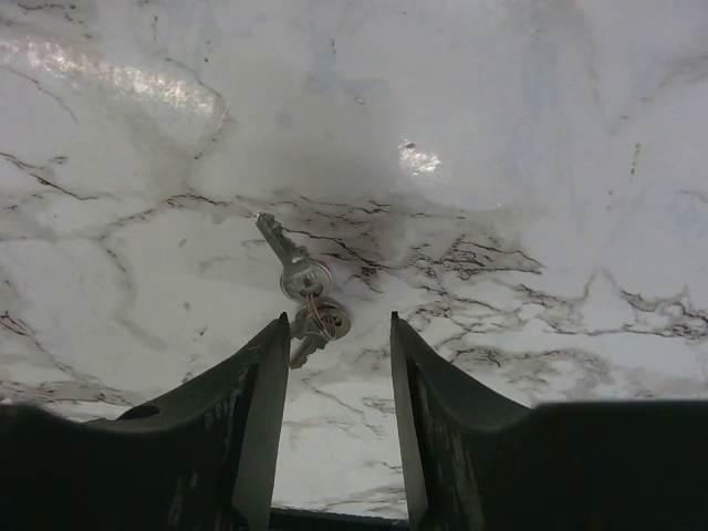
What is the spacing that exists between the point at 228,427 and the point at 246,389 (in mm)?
13

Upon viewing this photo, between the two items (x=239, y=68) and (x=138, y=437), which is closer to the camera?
(x=138, y=437)

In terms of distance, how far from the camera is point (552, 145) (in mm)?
136

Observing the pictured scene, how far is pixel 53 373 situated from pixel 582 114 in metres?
0.22

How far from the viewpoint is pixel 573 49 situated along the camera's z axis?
0.393ft

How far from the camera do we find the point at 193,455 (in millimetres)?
61

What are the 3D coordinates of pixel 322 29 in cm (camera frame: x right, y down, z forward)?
(-0.9, -6.2, 11.3)

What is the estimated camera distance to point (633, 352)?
0.658ft

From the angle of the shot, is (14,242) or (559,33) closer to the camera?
(559,33)

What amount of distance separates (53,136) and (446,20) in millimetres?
115

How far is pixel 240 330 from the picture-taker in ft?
0.57

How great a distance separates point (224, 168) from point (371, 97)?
0.05 metres

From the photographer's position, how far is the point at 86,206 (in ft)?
0.45

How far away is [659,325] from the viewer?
191 mm

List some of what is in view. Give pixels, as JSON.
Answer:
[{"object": "ring", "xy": [320, 320]}]

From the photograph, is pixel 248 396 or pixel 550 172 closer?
pixel 248 396

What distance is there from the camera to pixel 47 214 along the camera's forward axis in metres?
0.14

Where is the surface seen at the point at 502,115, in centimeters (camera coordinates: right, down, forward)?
(4.4, -4.6, 13.0)
